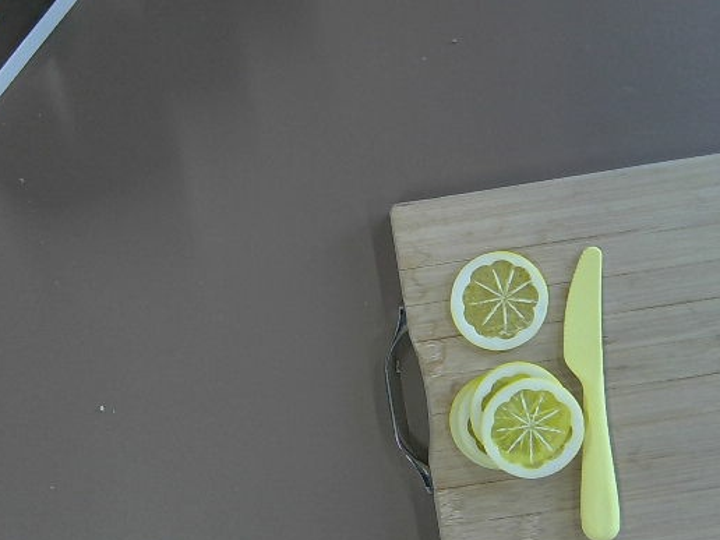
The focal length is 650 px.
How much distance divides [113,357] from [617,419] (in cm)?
31.3

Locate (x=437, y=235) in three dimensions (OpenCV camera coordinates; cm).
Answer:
(4.7, -2.1, 39.4)

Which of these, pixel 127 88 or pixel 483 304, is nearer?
pixel 483 304

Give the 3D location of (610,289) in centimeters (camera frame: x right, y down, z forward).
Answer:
(15.1, 1.2, 39.0)

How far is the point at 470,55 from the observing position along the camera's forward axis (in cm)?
41.5

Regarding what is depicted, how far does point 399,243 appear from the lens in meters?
0.395

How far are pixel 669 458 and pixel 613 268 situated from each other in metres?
0.119

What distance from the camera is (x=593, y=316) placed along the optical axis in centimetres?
38.5

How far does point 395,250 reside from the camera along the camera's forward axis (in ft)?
1.299

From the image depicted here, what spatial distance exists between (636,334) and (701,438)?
0.074m

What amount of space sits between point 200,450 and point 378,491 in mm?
115

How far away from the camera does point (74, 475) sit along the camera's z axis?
1.328ft

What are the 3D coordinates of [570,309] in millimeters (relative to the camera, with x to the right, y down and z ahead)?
(125, 23, 386)

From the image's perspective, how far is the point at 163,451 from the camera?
40.4 centimetres

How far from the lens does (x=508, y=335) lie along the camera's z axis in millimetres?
385

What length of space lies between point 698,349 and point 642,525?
11.1 centimetres

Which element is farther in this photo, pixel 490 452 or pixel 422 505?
pixel 422 505

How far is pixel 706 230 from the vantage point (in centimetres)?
39.1

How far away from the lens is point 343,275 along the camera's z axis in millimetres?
408

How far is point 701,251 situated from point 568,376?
11.0 cm
